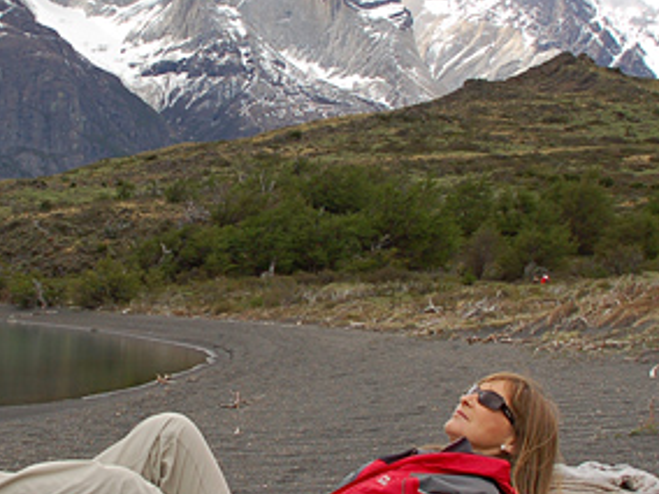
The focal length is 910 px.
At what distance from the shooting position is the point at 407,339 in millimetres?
23302

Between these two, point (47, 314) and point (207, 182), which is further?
point (207, 182)

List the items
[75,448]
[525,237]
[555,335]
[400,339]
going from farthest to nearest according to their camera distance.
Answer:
1. [525,237]
2. [400,339]
3. [555,335]
4. [75,448]

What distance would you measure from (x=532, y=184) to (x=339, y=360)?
44355 mm

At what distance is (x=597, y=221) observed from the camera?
145ft

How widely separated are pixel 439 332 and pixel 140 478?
20.6 m

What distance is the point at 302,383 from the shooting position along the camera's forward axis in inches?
647

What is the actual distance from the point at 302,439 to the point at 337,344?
13.2 meters

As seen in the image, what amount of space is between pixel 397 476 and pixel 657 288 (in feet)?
53.7

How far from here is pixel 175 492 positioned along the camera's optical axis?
11.3 feet

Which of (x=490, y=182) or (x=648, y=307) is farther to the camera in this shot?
(x=490, y=182)

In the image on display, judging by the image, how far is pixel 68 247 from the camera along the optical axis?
56.7 m

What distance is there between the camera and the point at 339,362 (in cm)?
1929

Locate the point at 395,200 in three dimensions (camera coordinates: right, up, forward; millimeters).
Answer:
(3509, 2561, 51223)

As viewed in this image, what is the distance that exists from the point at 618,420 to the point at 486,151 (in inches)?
2825

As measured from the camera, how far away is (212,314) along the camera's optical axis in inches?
1607

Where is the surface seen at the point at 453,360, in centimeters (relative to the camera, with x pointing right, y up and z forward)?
(227, -214, 1751)

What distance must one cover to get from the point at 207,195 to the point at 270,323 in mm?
32189

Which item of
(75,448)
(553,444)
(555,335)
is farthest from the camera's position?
(555,335)

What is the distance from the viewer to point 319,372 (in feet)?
59.3

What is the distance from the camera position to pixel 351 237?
49373 mm

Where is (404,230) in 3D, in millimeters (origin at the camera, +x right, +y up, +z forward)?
(3900, 863, 49777)
